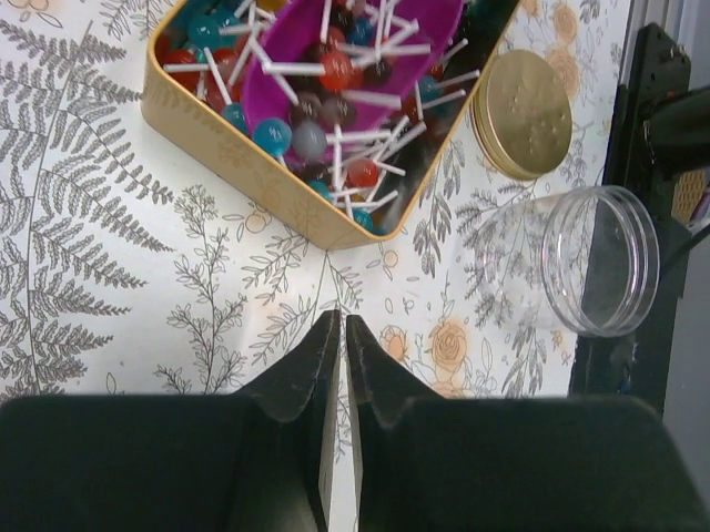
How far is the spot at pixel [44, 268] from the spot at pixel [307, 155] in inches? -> 4.4 inches.
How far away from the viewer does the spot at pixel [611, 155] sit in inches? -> 13.5 inches.
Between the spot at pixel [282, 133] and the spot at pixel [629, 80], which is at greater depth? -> The spot at pixel [629, 80].
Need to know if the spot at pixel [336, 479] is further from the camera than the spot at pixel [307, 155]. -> Yes.
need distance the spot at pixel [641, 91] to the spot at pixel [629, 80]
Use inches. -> 0.6 inches.
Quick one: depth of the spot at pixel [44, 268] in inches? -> 6.6 inches.
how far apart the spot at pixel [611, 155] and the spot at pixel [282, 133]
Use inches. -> 11.8 inches.
